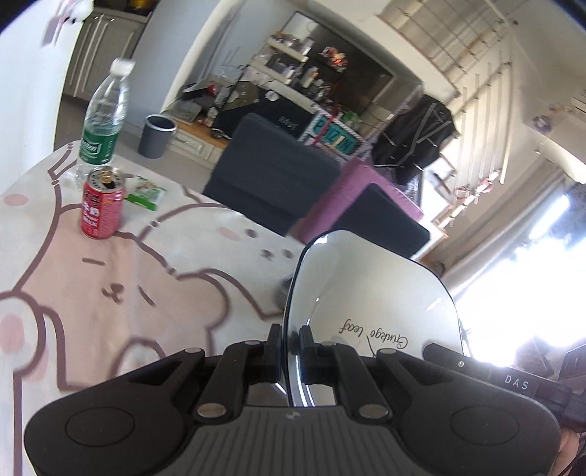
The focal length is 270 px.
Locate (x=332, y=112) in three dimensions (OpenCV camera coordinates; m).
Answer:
(0.299, -1.119, 1.739)

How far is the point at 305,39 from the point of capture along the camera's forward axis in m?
1.428

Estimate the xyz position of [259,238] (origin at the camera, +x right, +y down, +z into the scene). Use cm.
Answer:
(-6.6, -6.2, 56.5)

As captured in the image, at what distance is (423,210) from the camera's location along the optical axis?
217.8cm

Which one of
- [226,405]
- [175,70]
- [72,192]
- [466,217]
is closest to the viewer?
[226,405]

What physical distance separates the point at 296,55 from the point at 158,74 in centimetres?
99.7

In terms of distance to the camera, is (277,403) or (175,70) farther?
(175,70)

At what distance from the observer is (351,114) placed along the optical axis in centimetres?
182.3

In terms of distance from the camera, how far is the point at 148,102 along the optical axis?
156.7 cm

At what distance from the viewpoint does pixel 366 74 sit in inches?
71.90

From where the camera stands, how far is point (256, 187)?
92.0cm

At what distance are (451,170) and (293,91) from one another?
1.401 metres

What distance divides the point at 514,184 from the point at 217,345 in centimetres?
353.2

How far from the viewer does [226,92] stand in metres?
1.791

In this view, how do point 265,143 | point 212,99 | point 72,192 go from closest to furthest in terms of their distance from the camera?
point 72,192
point 265,143
point 212,99

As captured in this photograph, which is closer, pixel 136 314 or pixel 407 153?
pixel 136 314

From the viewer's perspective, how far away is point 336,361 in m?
0.090

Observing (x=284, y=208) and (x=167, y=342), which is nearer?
(x=167, y=342)

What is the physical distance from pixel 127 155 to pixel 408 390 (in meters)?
2.069

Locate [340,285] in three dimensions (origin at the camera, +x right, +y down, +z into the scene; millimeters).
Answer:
(36, 13, 201)

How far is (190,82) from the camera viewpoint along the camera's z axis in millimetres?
1772

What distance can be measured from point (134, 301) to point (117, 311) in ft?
0.092

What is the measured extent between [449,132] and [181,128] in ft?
6.591
